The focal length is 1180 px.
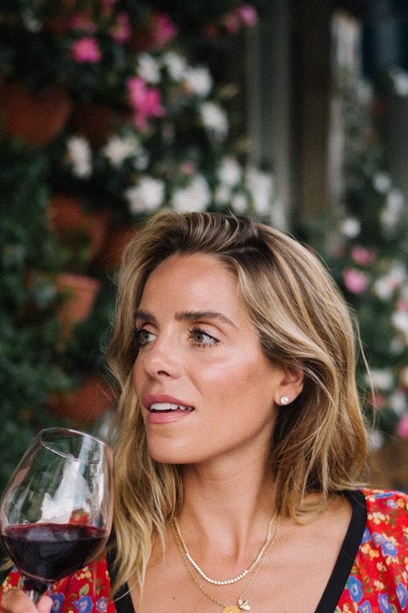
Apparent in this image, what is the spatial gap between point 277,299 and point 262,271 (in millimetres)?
44

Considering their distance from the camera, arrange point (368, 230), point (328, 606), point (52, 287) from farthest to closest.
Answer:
point (368, 230)
point (52, 287)
point (328, 606)

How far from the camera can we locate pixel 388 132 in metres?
8.31

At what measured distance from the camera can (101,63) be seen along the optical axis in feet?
11.6

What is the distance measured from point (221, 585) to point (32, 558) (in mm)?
479

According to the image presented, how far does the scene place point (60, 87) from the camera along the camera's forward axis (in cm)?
344

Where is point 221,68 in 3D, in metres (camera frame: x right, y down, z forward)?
(0.08, -1.12, 5.75)

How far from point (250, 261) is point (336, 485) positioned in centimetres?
37

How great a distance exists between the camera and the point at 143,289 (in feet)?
5.86

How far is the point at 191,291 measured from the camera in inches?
65.6

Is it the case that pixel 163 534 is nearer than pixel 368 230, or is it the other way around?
pixel 163 534

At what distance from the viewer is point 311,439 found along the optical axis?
177 centimetres

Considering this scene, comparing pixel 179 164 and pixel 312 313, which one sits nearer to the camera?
pixel 312 313

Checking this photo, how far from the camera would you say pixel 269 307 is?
169cm

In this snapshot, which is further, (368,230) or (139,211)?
(368,230)

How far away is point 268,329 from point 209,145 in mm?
2702

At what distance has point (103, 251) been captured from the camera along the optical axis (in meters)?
3.95

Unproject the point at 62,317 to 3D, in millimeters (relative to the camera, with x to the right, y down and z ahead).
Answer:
(-410, 33, 3451)

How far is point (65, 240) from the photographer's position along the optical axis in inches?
144

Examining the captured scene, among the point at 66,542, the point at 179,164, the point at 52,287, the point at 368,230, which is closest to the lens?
the point at 66,542

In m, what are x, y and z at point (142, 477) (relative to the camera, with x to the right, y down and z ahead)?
(-0.09, 0.25, 1.75)

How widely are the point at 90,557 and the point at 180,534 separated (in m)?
0.47

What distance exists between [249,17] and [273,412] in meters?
2.71
